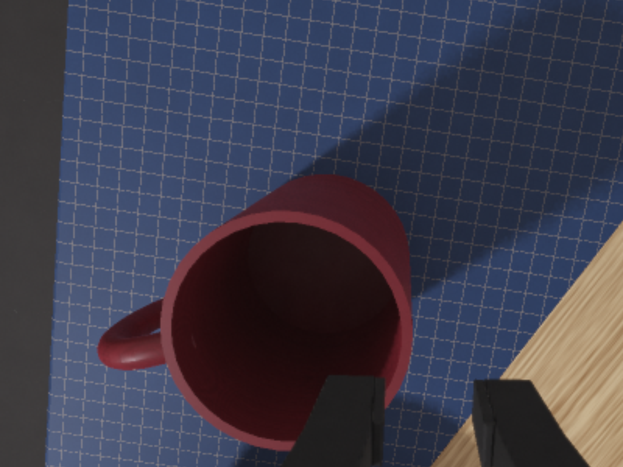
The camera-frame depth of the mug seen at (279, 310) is 11.1 in.
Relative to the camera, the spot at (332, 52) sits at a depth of 10.3 in.
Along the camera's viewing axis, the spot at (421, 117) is 10.3 in out.
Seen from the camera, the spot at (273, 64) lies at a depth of 10.5 in.
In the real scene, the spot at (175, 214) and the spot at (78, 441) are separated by 4.5 in, point to point.
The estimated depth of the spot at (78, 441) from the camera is 12.2 in.
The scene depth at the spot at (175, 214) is 11.1 in.
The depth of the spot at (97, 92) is 10.9 in.
